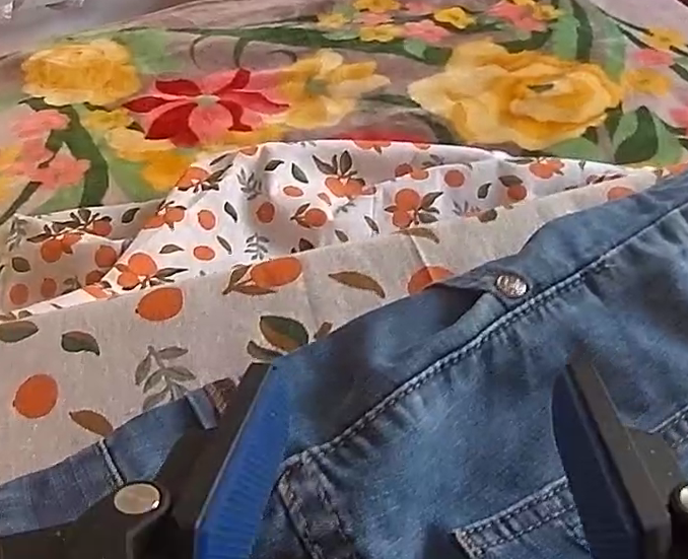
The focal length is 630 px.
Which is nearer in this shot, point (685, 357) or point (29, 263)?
point (685, 357)

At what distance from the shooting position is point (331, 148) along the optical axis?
0.66m

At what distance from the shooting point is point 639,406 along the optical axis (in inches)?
6.91

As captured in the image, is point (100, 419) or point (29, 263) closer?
point (100, 419)

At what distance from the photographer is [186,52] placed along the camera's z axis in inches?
37.09

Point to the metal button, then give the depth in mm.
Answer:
[512,285], 195 mm

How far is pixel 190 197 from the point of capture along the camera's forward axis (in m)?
0.59

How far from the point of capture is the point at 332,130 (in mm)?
780

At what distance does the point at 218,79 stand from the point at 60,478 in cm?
82.4

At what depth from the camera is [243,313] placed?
0.810 ft

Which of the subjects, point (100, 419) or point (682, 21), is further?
point (682, 21)

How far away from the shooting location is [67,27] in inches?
63.42

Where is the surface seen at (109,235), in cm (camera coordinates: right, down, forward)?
(-24.3, -4.1, 61.2)

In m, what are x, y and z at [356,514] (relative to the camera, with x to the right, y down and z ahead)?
(0.002, 0.057, 0.144)

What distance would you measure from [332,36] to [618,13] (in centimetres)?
54.2

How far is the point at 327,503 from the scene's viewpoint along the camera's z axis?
14.5 centimetres

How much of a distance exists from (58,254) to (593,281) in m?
0.48

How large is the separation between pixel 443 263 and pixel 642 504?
189mm
